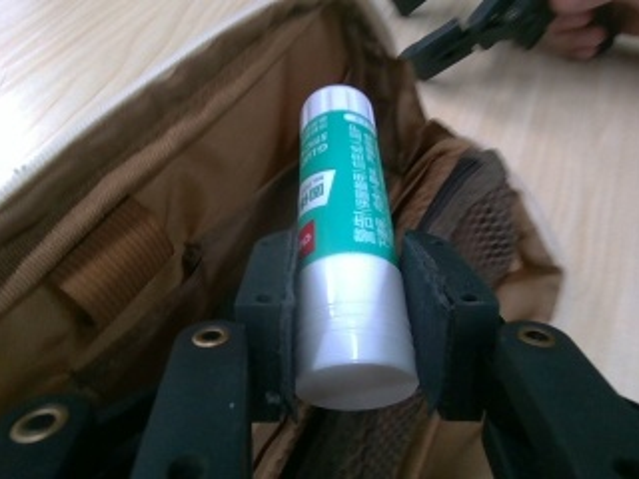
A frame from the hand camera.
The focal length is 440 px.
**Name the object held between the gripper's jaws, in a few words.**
a glue stick

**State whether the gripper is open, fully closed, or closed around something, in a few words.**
closed around something

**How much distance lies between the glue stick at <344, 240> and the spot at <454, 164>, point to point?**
Around 98 millimeters.

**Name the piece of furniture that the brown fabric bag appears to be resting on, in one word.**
table

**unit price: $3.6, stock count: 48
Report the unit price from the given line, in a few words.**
$3.6

